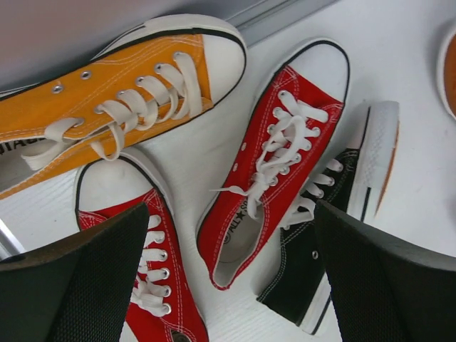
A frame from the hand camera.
If a robot asked for the item further left, in the camera's view, chose wrongly, which did it take, the black sneaker or the orange shoe @ (169, 68)?
the black sneaker
If the robot finishes with the orange shoe @ (169, 68) and moves on to the red shoe @ (287, 144), is its sideways motion in the image to the right or left?
right
Turning the photo upside down by flipping it top to bottom, on which side would the black sneaker appear, left or right?
right
Suppose the photo is turned upside down. Does the black sneaker end up nearer the top than the orange shoe @ (169, 68)?
yes
